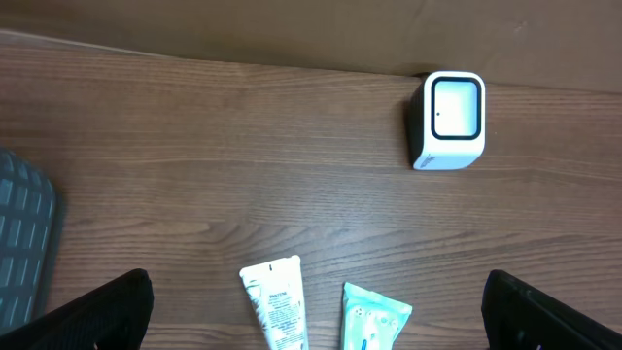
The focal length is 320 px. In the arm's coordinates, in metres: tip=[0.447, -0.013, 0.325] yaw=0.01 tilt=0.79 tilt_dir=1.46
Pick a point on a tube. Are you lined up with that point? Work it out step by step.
Tube: at (270, 278)
Going straight down, the gripper lands at: (278, 283)
Offset right in the picture ≈ -0.010 m
Offset up in the picture ≈ 0.006 m
Picture right, in the arm's axes = (cos(yaw), sin(yaw)) = (cos(0.01), sin(0.01)) = (1.000, 0.010)
Picture up, in the arm's axes = (-sin(yaw), cos(yaw)) = (-0.010, 1.000)
Move = offset right * picture right + offset up * picture up = -0.010 * (1.000, 0.010) + 0.006 * (-0.010, 1.000) = (-0.010, 0.006) m
Target = tip + move = (0.447, -0.013) + (-0.010, 0.006) = (0.437, -0.007) m
Length of the move = sqrt((-0.010)^2 + 0.006^2) = 0.012 m
Lined up (within 0.02 m)? 0.012 < 0.02, so yes
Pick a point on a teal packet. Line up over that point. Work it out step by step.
Teal packet: at (376, 315)
Going straight down, the gripper lands at: (278, 283)
Offset right in the picture ≈ 0.122 m
Offset up in the picture ≈ -0.036 m
Picture right, in the arm's axes = (cos(yaw), sin(yaw)) = (cos(0.01), sin(0.01)) = (1.000, 0.010)
Picture up, in the arm's axes = (-sin(yaw), cos(yaw)) = (-0.010, 1.000)
Move = offset right * picture right + offset up * picture up = 0.122 * (1.000, 0.010) + (-0.036) * (-0.010, 1.000) = (0.122, -0.035) m
Target = tip + move = (0.447, -0.013) + (0.122, -0.035) = (0.569, -0.048) m
Length of the move = sqrt(0.122^2 + (-0.035)^2) = 0.127 m
Lined up before moving (within 0.02 m)? 0.127 >= 0.02, so no
